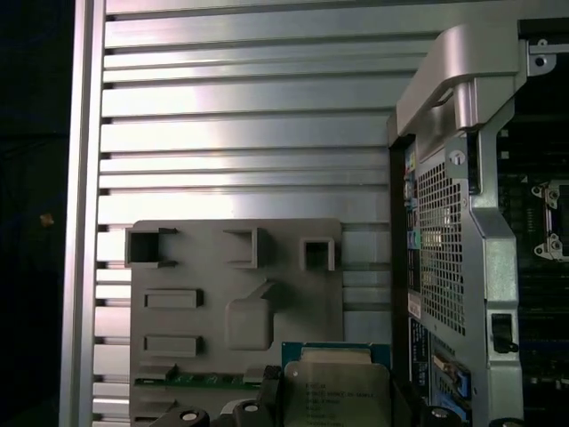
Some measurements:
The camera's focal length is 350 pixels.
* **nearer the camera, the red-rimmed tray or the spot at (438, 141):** can't see any red-rimmed tray
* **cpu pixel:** (337, 387)
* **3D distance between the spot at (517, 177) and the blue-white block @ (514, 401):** not in this picture
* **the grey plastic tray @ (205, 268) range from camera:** 35.8 cm
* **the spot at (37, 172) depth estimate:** 126.7 cm
